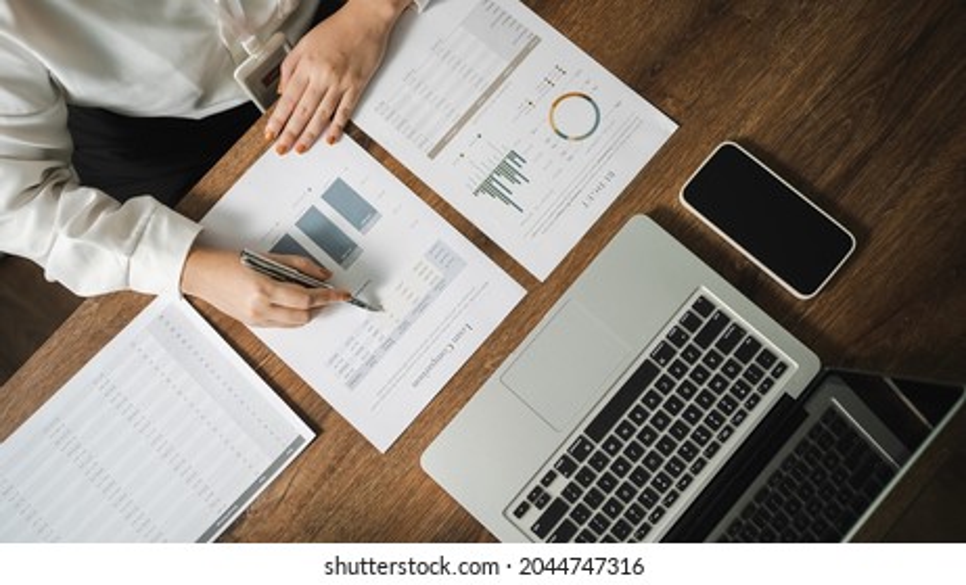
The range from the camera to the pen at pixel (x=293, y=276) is 39.5 inches.
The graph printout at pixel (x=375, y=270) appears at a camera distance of 40.5 inches.
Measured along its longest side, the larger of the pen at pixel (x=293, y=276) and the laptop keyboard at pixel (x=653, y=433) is the laptop keyboard.
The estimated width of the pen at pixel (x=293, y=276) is 0.4 inches.
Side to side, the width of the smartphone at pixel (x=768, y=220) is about 2.9 inches.
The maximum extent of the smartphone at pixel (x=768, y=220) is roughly 6.1 inches.
